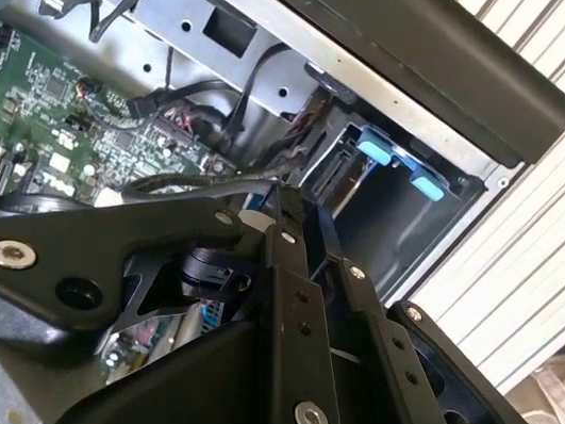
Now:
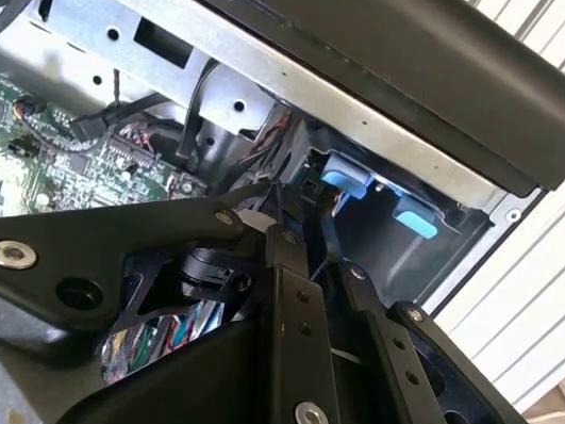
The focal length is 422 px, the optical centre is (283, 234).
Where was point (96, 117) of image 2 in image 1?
[149, 98]
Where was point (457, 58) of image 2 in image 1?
[467, 57]
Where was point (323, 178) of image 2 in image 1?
[358, 146]
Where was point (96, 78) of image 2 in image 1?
[146, 66]
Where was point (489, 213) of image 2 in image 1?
[485, 180]
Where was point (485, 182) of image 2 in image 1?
[483, 155]
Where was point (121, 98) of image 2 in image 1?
[169, 84]
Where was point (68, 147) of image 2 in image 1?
[116, 125]
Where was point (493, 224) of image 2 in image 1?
[487, 189]
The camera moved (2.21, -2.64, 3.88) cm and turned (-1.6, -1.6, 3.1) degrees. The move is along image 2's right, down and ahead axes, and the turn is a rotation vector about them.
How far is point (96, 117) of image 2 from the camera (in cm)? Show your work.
In image 1: (149, 98)
Lens distortion: small
With the camera's turn undone = (149, 98) rotated by (1.6, 1.6, -3.1) degrees = (153, 93)
Shift in x = 153 - 96 = 57 px
Pixels from centre = 153 - 283 = -130 px
Depth = (focal length × move right - pixels from centre × move ahead) / shift = (422 × 2.21 - (-130) × 3.88) / 57 = (932.62 - (-504.4)) / 57 = 1437.02 / 57 = 25.2 cm
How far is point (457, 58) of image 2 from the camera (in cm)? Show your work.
In image 1: (467, 57)
Lens distortion: small
With the camera's turn undone = (467, 57) rotated by (1.6, 1.6, -3.1) degrees = (473, 30)
Shift in y = 30 - 58 = -28 px
Pixels from centre = 30 - 234 = -204 px
Depth = (focal length × move down - pixels from centre × move ahead) / shift = (422 × (-2.64) - (-204) × 3.88) / (-28) = (-1114.08 - (-791.52)) / (-28) = -322.56 / (-28) = 11.5 cm
